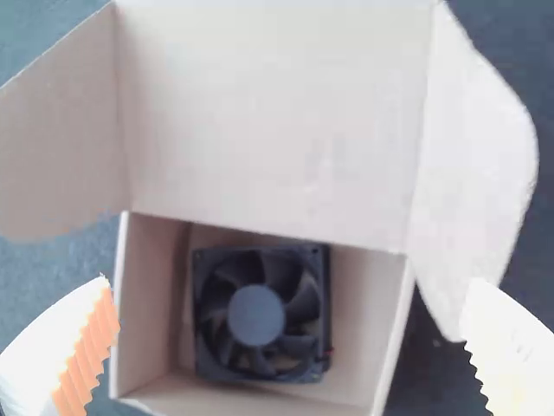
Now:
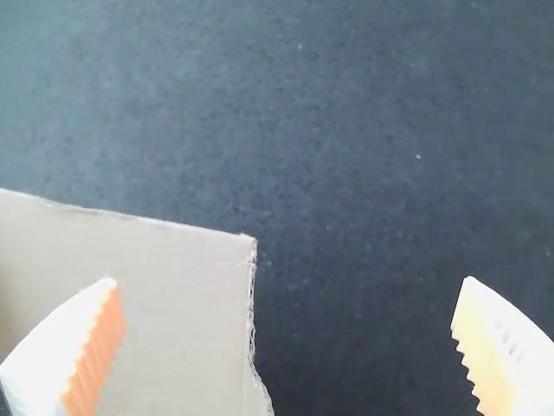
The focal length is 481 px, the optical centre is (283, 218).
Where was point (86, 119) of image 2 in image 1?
out of view
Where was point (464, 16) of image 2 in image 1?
out of view
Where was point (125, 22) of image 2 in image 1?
out of view
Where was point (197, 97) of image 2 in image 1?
out of view
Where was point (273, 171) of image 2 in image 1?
out of view
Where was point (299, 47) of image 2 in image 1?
out of view
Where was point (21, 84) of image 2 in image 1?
out of view
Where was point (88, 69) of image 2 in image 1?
out of view
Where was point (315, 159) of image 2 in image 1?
out of view
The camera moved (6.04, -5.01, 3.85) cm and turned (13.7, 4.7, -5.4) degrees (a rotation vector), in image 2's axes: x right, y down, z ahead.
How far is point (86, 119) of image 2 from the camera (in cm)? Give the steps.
In image 1: out of view, so can't triangulate
Estimated depth ~ 36.5 cm
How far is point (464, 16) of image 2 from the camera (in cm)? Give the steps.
In image 1: out of view, so can't triangulate
Estimated depth ~ 33.1 cm
